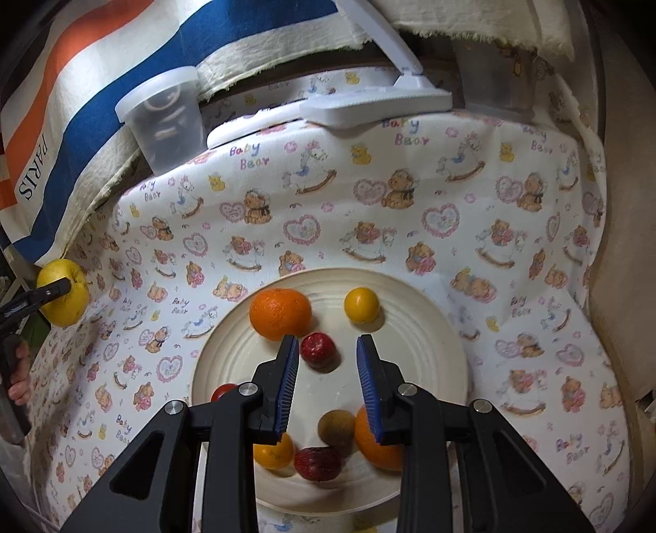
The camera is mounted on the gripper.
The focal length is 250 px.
3D distance between the small yellow fruit at <361, 304> and the dark red fruit at <317, 348> (mm)	47
far object the cream plate at <429, 348> vs the brown kiwi at <336, 427>	cream plate
depth of the white folding lamp at <377, 102> (mm)	151
Distance (pixel <511, 395>, the brown kiwi at <336, 427>) (mm)	135
